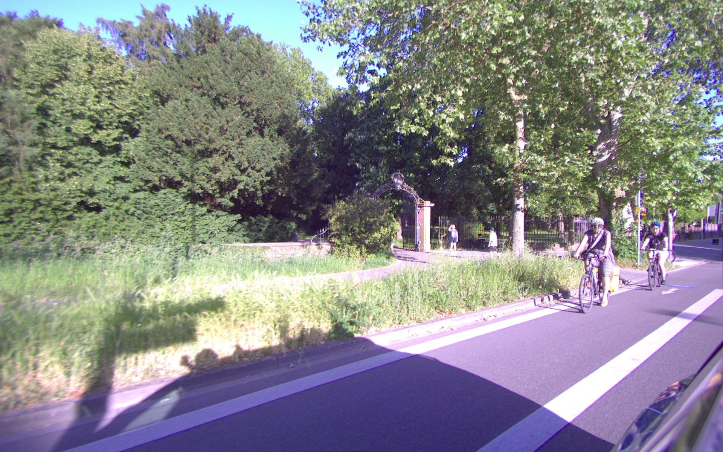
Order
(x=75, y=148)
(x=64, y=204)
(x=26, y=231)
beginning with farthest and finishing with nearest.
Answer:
(x=75, y=148) > (x=64, y=204) > (x=26, y=231)

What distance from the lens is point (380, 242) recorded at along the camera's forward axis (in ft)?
63.1

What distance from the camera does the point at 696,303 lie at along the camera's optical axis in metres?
7.61

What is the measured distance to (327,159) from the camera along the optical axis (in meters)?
40.6

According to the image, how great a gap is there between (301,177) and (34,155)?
43.9ft

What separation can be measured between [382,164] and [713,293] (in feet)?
82.0

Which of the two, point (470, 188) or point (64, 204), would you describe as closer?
point (64, 204)

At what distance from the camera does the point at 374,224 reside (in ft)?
63.0

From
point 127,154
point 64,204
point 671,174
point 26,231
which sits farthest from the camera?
point 127,154

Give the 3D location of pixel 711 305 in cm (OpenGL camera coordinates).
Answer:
(707, -160, -745)

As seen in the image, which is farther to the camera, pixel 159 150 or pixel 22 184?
pixel 159 150

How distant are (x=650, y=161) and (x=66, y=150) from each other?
29.1m

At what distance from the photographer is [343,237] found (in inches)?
747

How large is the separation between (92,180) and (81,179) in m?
0.69

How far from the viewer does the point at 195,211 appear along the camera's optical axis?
2205 centimetres

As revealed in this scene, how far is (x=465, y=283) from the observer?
830 cm

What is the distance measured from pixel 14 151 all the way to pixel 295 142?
13784mm

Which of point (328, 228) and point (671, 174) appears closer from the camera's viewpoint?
point (671, 174)

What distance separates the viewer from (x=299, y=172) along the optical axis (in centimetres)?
2293

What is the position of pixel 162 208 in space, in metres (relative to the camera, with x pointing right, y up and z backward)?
(-10.96, 0.72, -21.13)

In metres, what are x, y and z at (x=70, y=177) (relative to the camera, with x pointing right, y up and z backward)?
(-14.09, 2.11, -18.40)

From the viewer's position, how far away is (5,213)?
17.2 m

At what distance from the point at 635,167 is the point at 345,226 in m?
13.6
